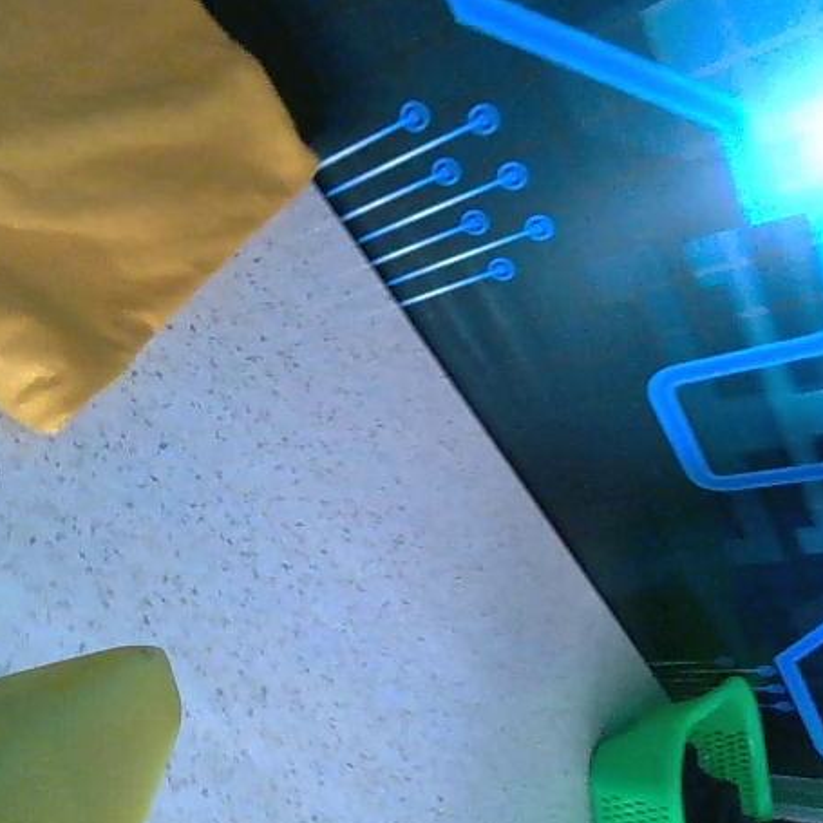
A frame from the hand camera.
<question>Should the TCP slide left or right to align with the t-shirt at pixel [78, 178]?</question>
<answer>left</answer>
